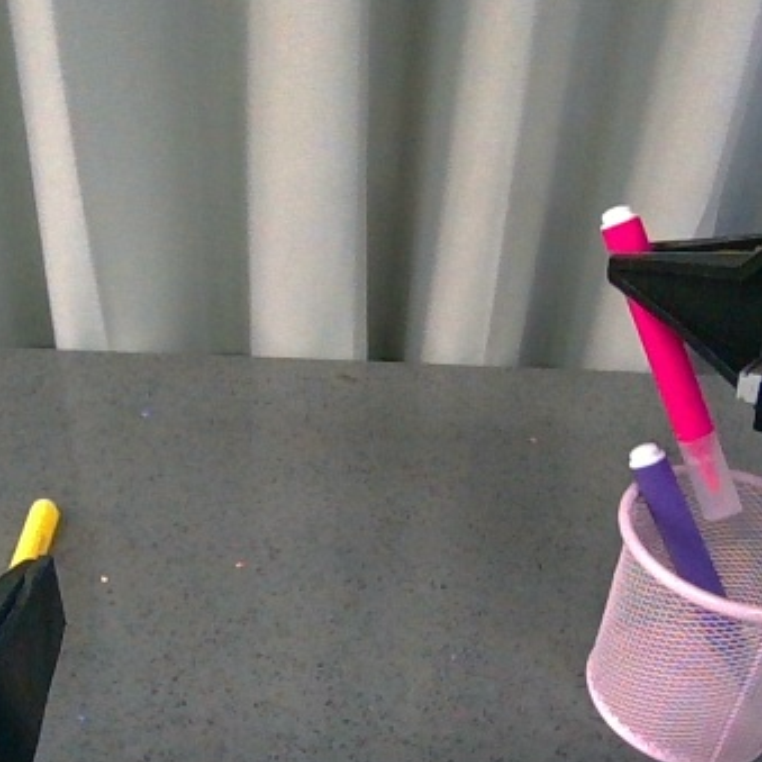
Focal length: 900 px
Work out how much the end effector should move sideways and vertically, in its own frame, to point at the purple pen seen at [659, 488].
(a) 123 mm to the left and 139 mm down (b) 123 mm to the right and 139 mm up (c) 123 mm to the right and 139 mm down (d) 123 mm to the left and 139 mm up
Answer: c
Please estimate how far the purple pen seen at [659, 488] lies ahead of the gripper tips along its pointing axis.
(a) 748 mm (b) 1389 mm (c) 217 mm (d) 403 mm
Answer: c
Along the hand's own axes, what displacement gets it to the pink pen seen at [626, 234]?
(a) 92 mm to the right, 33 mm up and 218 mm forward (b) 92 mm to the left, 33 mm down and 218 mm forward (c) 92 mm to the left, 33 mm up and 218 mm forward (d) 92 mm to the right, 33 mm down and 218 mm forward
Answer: d
